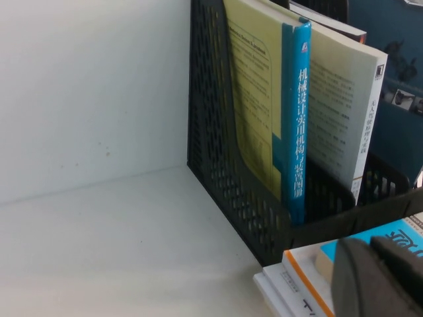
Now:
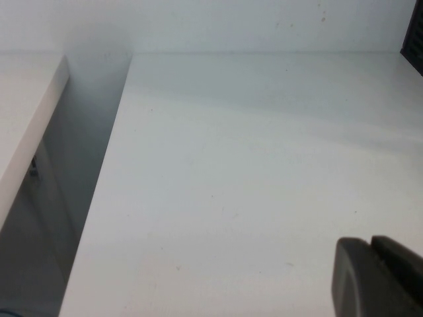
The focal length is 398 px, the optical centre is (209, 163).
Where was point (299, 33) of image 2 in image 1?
[88, 168]
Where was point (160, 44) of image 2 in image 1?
out of view
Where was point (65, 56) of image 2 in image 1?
out of view
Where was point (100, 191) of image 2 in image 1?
out of view
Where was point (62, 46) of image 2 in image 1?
out of view
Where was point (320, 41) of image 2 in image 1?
[111, 170]
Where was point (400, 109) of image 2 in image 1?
[189, 238]
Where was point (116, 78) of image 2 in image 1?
out of view
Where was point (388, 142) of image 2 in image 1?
[180, 286]
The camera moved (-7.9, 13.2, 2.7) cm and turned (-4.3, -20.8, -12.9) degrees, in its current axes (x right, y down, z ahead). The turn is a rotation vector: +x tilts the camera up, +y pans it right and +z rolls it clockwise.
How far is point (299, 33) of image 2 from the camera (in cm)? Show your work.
Match in image 1: (88, 168)
Lens distortion: small
With the camera's turn undone = (88, 168) rotated by (4.3, 20.8, 12.9) degrees = (240, 128)
Shift in y = 128 - 33 = 95 px
Pixels from centre = 128 - 163 = -35 px
Depth = (focal length · move down - pixels from centre · move ahead) / shift = (398 · 13.2 - (-35) · 2.7) / 95 = (5253.6 - (-94.5)) / 95 = 5348.1 / 95 = 56.3 cm
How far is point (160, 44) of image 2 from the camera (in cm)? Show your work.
Match in image 1: out of view, so can't triangulate
Depth ≈ 56.0 cm
